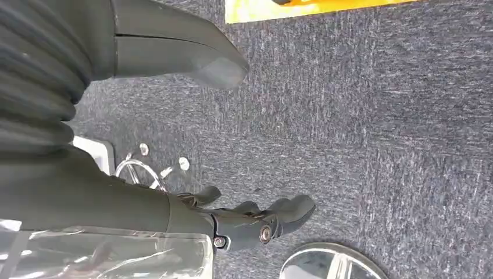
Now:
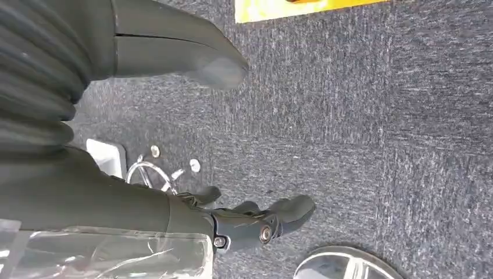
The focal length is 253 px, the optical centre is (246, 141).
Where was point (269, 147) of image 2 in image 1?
[257, 146]
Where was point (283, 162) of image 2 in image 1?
[271, 161]
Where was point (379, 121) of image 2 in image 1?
[363, 122]
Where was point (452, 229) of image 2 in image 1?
[429, 225]
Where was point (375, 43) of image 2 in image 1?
[360, 47]
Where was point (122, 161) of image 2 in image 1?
[110, 159]
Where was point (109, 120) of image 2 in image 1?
[97, 117]
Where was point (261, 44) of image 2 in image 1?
[251, 45]
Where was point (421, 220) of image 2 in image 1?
[401, 217]
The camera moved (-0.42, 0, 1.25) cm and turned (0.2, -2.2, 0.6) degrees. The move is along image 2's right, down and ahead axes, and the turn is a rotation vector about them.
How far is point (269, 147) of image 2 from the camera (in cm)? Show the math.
In image 1: (257, 146)
Lens distortion: small
Without the rotation = (257, 146) rotated by (-0.2, 2.2, -0.6) degrees = (267, 147)
Parallax in x = 267 - 269 = -2 px, too small to triangulate
Depth: about 73.1 cm
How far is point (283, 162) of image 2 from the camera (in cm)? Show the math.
In image 1: (271, 161)
Lens distortion: small
Without the rotation = (271, 161) rotated by (-0.2, 2.2, -0.6) degrees = (281, 162)
Parallax in x = 281 - 283 = -2 px, too small to triangulate
Depth: about 71.7 cm
